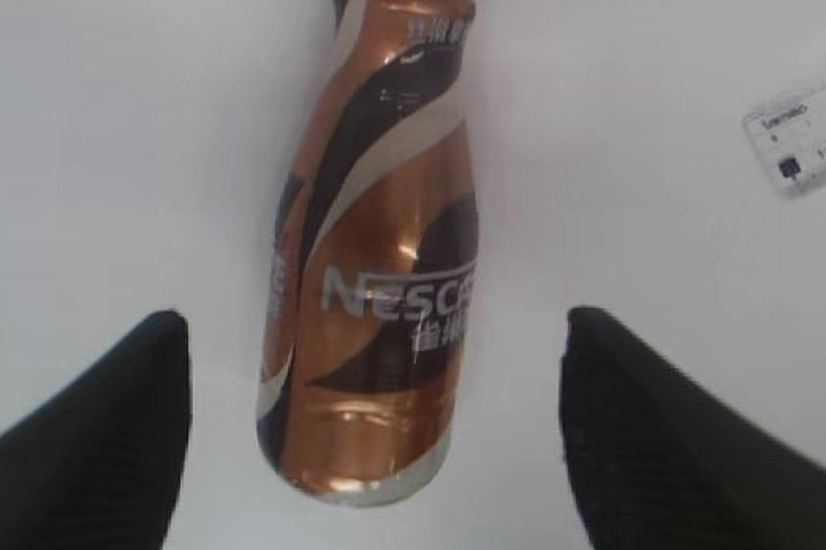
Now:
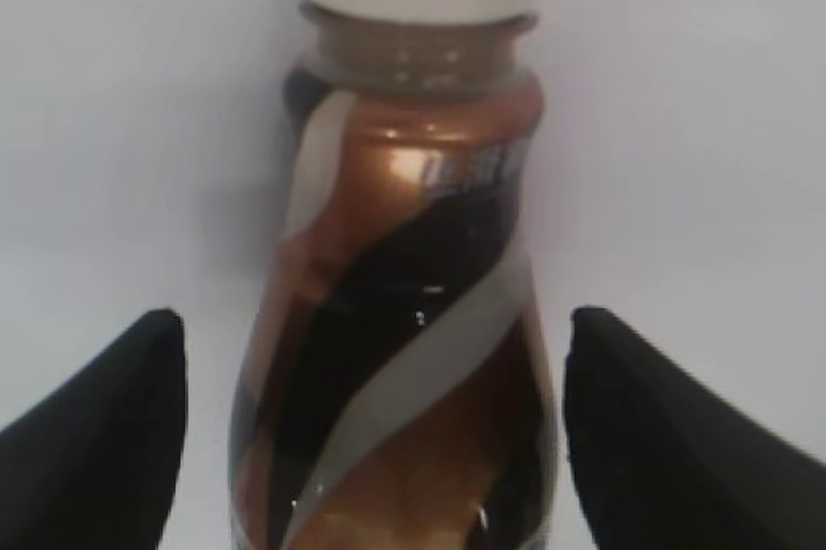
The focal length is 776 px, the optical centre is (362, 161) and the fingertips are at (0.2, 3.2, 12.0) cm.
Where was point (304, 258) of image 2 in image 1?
[338, 83]
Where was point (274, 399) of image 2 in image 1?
[314, 163]
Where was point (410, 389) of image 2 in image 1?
[395, 151]
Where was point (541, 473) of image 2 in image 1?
[469, 227]
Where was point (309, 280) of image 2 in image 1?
[341, 94]
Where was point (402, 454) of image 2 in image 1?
[387, 190]
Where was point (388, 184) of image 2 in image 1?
[389, 35]
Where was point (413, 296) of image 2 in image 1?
[400, 98]
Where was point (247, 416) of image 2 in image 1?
[294, 183]
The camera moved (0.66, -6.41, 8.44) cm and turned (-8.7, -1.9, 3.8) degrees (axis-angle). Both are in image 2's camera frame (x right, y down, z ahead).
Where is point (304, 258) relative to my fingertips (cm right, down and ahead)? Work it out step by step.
Same point in image 1: (338, 83)
Lens distortion: small
Corrected for the turn = (338, 83) rotated by (8.7, 1.9, -3.8) degrees = (354, -38)
Shift in y = -38 - 258 = -296 px
Pixels from centre = -38 - 161 = -199 px
Depth = (focal length * move down - pixels from centre * move ahead) / shift = (776 * (-6.41) - (-199) * 8.44) / (-296) = (-4974.16 - (-1679.56)) / (-296) = -3294.6 / (-296) = 11.1 cm
Right of the camera = (x - centre x) * depth / focal length = (304 - 362) * 11.1 / 776 = -0.8 cm
Down from the camera = (y - centre y) * depth / focal length = (258 - 161) * 11.1 / 776 = 1.4 cm
From the fingertips = (right, down, depth) - fingertips = (-0.8, 1.4, 11.1) - (0.2, 3.2, 12.0) = (-1.0, -1.8, -0.9) cm
Between the fingers? no
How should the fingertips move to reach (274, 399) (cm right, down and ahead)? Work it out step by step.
Same point in image 1: (314, 163)
Lens distortion: small
Corrected for the turn = (314, 163) rotated by (8.7, 1.9, -3.8) degrees = (336, 47)
Shift in y = 47 - 399 = -352 px
Pixels from centre = 47 - 161 = -114 px
Depth = (focal length * move down - pixels from centre * move ahead) / shift = (776 * (-6.41) - (-114) * 8.44) / (-352) = (-4974.16 - (-962.16)) / (-352) = -4012 / (-352) = 11.4 cm
Right of the camera = (x - centre x) * depth / focal length = (274 - 362) * 11.4 / 776 = -1.3 cm
Down from the camera = (y - centre y) * depth / focal length = (399 - 161) * 11.4 / 776 = 3.5 cm
From the fingertips = (right, down, depth) - fingertips = (-1.3, 3.5, 11.4) - (0.2, 3.2, 12.0) = (-1.5, 0.3, -0.6) cm
Between the fingers? yes
